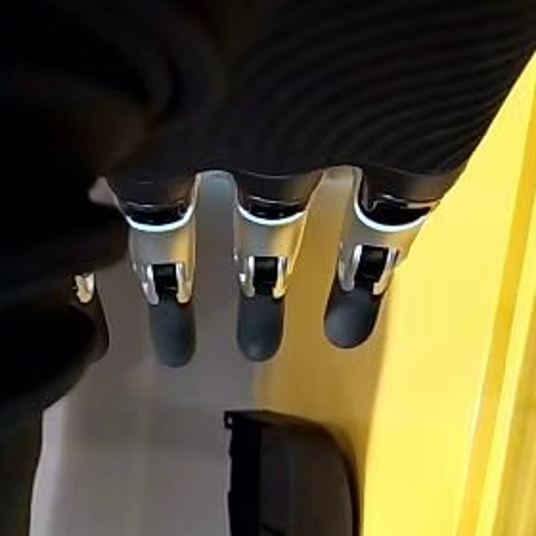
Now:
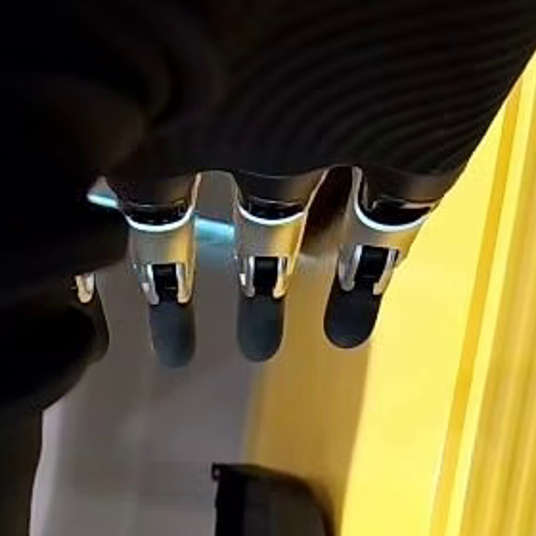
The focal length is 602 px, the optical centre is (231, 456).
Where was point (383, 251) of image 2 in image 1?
on the gripper
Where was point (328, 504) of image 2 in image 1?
[349, 449]
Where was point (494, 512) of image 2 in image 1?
out of view
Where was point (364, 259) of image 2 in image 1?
on the gripper
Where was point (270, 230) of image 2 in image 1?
on the gripper
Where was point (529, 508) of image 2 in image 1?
out of view
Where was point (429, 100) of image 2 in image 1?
on the gripper
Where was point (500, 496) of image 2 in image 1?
out of view
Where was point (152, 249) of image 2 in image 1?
on the gripper
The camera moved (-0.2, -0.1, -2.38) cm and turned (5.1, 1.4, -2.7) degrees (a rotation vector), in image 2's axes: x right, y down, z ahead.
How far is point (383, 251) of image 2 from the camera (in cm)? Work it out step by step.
In image 1: it moves with the camera, so can't triangulate
Estimated depth ≈ 13.7 cm
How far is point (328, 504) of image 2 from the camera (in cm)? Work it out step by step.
In image 1: (349, 449)
Lens distortion: small
With the camera's turn undone = (349, 449) rotated by (-5.1, -1.4, 2.7) degrees = (333, 508)
Parallax in x = 333 - 328 = 5 px, too small to triangulate
Estimated depth ≈ 32.6 cm
